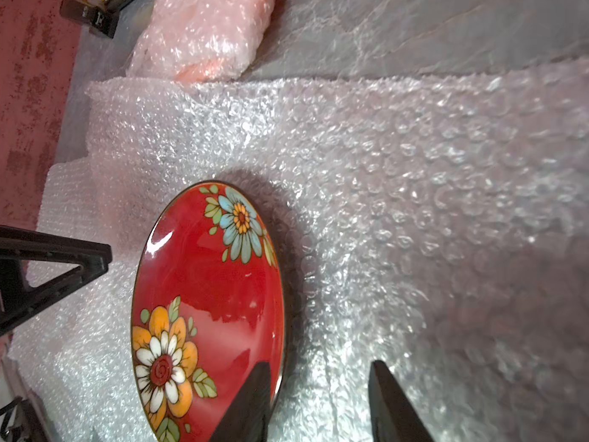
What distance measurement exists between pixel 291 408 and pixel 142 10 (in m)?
0.448

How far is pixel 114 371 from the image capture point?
0.914 ft

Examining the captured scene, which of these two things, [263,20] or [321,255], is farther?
[263,20]

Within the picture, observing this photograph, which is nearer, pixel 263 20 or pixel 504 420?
pixel 504 420

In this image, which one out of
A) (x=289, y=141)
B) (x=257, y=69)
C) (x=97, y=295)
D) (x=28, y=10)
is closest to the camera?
(x=289, y=141)

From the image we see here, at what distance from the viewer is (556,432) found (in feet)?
0.284

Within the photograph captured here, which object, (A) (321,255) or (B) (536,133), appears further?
(A) (321,255)

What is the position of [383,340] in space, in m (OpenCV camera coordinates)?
(0.041, 0.050, 0.126)

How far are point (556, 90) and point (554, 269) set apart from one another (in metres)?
0.061

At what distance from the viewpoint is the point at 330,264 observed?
0.487 feet

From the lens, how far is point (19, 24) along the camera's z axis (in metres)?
0.553

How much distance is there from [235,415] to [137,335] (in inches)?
7.43

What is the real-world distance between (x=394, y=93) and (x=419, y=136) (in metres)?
0.026

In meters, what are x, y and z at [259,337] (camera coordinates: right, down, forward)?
(-0.019, 0.062, 0.167)

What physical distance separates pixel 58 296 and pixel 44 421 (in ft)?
0.887

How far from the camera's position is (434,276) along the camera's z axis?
116 mm

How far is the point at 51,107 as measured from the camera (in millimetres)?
598

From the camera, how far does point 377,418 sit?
0.081 m

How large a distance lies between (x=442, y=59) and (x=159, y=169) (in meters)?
0.243

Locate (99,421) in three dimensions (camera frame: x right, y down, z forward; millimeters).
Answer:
(-182, 176, 284)

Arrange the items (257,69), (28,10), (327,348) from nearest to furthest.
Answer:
(327,348) < (257,69) < (28,10)

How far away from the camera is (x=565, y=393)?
0.284 feet

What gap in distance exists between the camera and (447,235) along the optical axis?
115 mm
